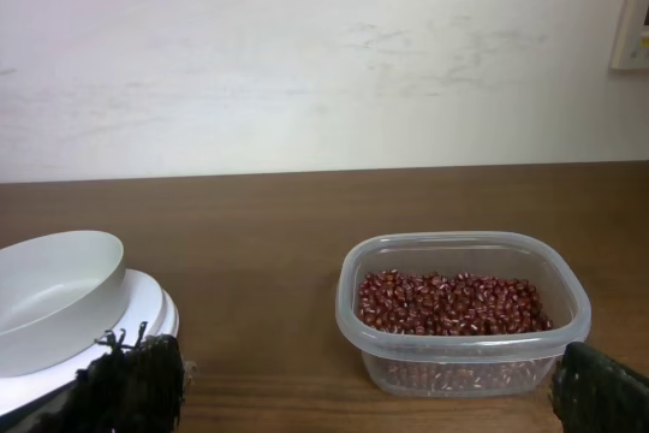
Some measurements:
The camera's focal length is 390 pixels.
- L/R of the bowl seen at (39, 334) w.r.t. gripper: left
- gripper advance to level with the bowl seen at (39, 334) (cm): 11.1
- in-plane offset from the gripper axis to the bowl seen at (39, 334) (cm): left by 20.6 / down by 9.4
